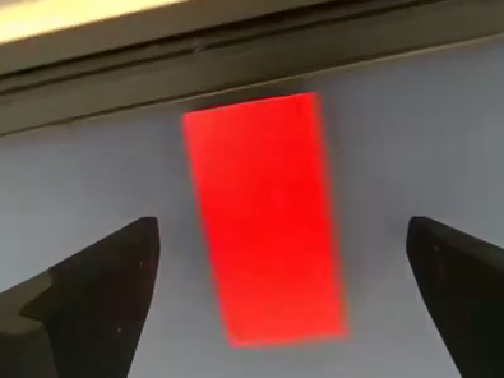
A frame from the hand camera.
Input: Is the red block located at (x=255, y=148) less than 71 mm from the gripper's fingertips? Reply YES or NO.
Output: YES.
